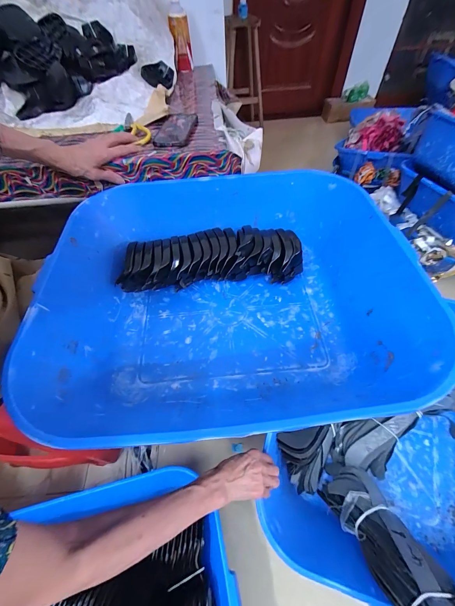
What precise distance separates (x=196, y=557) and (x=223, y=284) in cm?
62.1

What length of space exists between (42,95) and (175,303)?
0.80m

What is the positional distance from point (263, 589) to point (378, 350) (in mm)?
680

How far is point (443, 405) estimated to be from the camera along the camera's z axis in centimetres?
57.5

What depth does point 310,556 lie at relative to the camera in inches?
17.98

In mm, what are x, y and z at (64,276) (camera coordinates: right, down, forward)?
(-295, -48, 450)

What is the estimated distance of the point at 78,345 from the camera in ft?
1.41

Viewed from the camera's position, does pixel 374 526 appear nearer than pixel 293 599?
Yes

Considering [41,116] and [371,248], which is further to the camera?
[41,116]

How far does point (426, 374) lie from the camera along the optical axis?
315 mm

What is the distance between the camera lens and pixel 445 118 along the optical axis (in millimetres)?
1095

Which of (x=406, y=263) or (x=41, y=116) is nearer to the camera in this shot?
(x=406, y=263)

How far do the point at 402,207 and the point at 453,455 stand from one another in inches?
43.99

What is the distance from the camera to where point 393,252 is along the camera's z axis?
43.7 centimetres

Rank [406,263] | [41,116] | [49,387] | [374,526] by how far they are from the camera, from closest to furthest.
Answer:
1. [49,387]
2. [406,263]
3. [374,526]
4. [41,116]

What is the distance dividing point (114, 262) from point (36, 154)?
232 millimetres

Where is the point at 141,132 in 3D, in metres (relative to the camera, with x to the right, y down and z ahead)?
(-0.209, -0.413, 0.603)

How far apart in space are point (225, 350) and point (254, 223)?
33.1 centimetres

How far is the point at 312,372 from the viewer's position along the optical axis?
1.530 ft

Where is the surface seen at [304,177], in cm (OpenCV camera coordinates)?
(17.5, -28.4, 56.3)

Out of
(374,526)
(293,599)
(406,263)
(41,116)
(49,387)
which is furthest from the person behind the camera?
(41,116)

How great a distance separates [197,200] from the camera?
0.60 metres

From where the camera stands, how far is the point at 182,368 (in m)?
0.48
